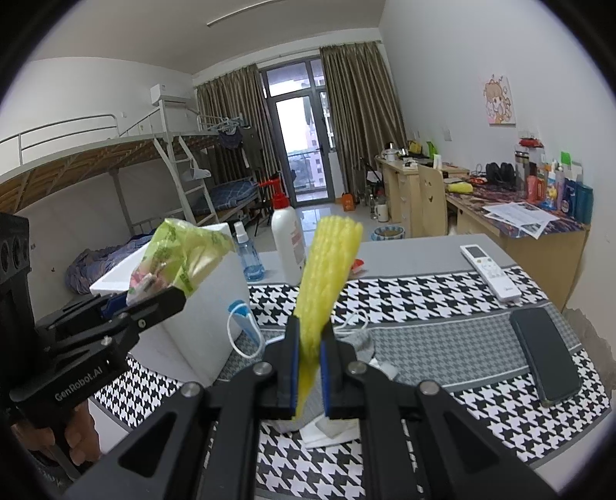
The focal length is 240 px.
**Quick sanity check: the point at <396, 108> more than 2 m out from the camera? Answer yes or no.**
Yes.

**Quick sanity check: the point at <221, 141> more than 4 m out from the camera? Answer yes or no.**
No.

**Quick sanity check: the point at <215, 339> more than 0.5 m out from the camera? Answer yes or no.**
No.

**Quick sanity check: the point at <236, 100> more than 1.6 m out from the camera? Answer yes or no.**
Yes.

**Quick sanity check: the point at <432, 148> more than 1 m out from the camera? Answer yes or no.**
Yes.

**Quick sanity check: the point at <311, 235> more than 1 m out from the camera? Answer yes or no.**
Yes.

